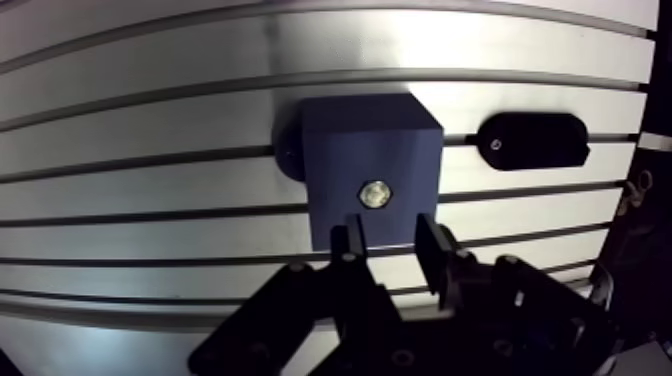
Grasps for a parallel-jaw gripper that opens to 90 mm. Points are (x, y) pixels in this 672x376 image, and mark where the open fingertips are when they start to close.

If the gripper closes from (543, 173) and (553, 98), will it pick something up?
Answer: Yes

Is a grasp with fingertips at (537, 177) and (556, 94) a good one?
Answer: Yes

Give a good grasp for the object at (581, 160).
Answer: [[528, 182], [535, 93]]

